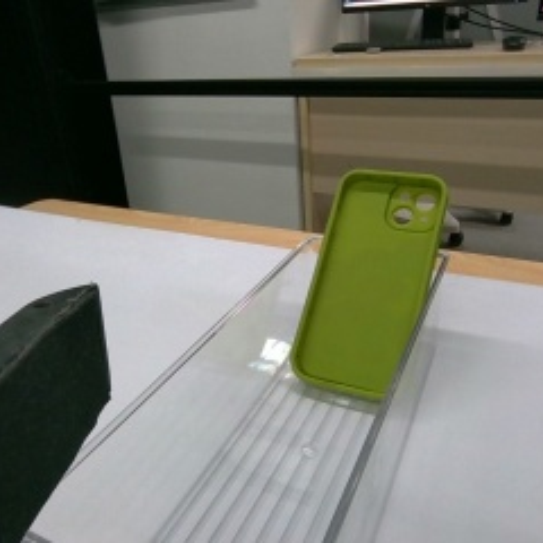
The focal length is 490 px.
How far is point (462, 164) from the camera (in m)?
1.408
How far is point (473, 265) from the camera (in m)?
0.500
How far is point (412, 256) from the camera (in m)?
0.320
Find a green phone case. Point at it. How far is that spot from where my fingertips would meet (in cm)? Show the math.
Where the fingertips would meet: pixel (329, 299), depth ≈ 11.2 cm
Green phone case: pixel (372, 281), depth ≈ 32.2 cm
Forward = object depth - fingertip depth = 32.2 - 11.2 = 21.0 cm
Right of the fingertips ≈ 4.4 cm
Down from the fingertips ≈ 0.1 cm
Straight-line distance = sqrt(forward^2 + right^2 + down^2) = sqrt(21.0^2 + 4.4^2 + 0.1^2) = 21.5 cm
